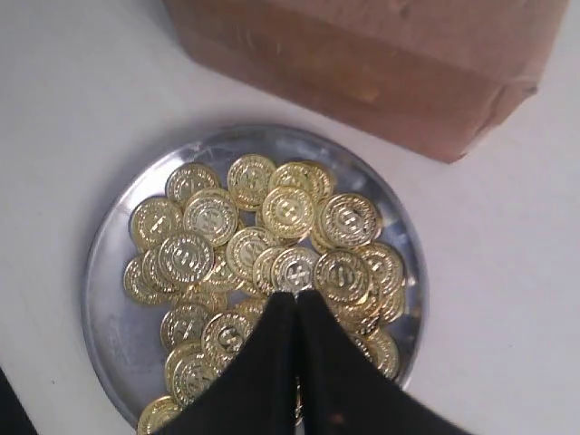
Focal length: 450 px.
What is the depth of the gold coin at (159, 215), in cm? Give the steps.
Real span ≈ 3.3 cm
Endpoints: (132, 237), (174, 204)
Apparent span = √((174 − 132)² + (237 − 204)²) = 53 px
Distance from the camera = focal length × real span ÷ apparent span = 450 × 3.3 ÷ 53 = 28.0 cm
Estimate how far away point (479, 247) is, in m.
0.27
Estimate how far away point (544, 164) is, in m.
0.28
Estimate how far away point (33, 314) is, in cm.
28.0
